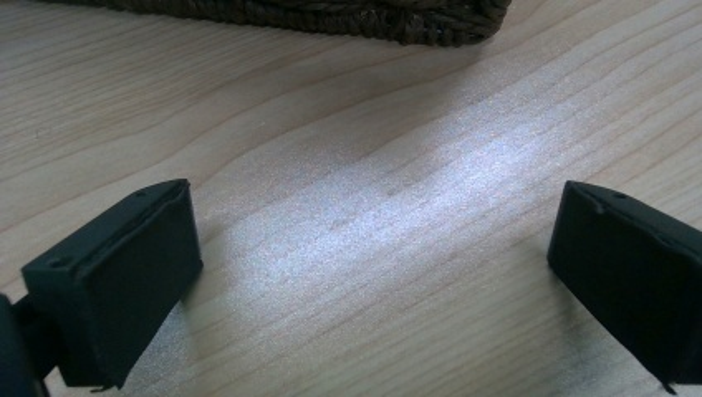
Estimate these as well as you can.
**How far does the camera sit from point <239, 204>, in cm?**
10.4

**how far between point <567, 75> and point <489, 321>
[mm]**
90

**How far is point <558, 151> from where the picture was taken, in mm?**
113

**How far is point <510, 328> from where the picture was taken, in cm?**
9.3

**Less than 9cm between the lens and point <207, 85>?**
Nope.

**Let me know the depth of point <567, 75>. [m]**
0.124

